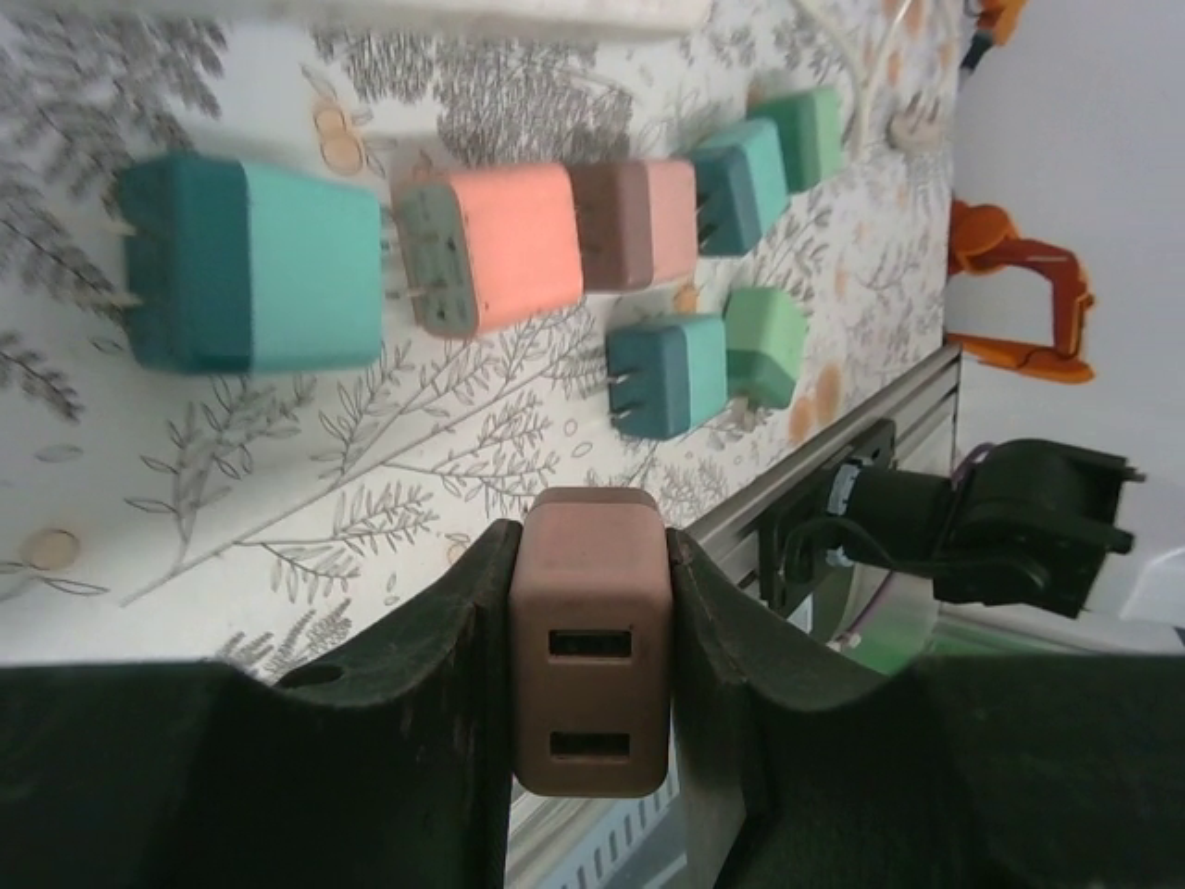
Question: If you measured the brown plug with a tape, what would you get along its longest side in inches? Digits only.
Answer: 2.2

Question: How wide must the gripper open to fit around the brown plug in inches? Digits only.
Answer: 1.0

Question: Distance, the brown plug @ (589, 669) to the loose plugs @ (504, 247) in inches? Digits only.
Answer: 4.5

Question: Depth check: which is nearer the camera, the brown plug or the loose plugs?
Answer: brown plug

